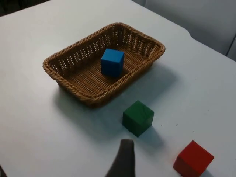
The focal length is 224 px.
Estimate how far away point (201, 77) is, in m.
0.653
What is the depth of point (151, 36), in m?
0.783
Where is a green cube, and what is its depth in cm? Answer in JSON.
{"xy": [138, 118], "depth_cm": 47.8}
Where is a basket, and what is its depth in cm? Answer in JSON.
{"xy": [70, 87], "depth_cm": 50.4}
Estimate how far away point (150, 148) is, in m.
0.488
